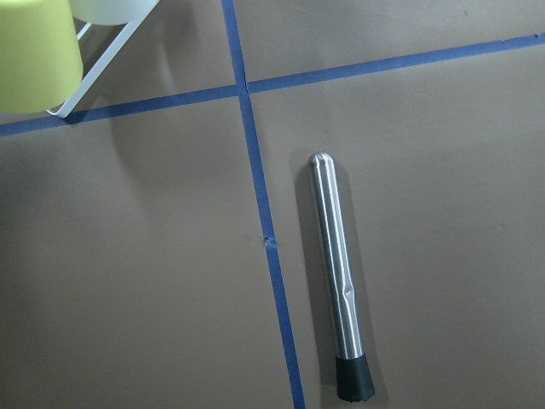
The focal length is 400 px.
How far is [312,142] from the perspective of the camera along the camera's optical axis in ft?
1.138

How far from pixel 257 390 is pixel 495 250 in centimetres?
24.6

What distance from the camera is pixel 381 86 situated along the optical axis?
0.348m

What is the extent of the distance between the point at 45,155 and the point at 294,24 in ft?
0.793

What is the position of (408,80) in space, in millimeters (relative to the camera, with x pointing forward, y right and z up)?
(349, 119, 111)

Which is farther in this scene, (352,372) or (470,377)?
(470,377)

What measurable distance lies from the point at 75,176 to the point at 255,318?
0.649ft

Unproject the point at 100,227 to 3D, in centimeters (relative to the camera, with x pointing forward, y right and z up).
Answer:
(34.1, -14.8, -1.8)

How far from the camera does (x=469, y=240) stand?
0.354 m

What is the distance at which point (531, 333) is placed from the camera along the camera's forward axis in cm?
35.7

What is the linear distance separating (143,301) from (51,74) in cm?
19.5

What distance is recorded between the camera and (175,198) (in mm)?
343

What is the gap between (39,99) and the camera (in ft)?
0.796

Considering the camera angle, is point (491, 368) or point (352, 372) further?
point (491, 368)

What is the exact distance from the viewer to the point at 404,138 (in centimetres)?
35.0

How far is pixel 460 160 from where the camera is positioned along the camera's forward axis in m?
0.352

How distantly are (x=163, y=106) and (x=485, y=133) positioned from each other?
28.4 cm

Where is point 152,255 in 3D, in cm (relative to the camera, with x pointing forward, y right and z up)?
(34.3, -10.4, -4.2)

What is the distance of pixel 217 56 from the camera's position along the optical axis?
1.122 feet

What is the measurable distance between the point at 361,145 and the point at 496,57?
0.475ft
